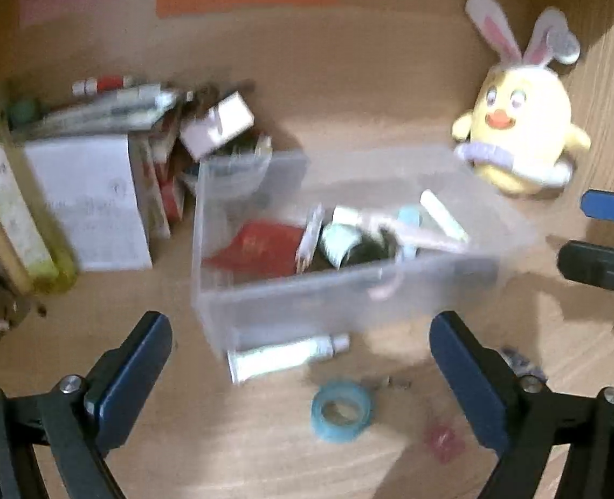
Guess how far the spot at column 430, row 318 is from the lens. I need it in millimetres. Format: JSON
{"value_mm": 257}
Estimate depth: the spot at column 286, row 63. I need it in millimetres. Format: JSON
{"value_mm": 343}
What depth does the camera see the spot at column 450, row 374 at, in millimetres? Format: JSON
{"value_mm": 92}
Tell which is farther away: the spot at column 344, row 87 or the spot at column 77, row 33. Format: JSON
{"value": "spot at column 344, row 87"}
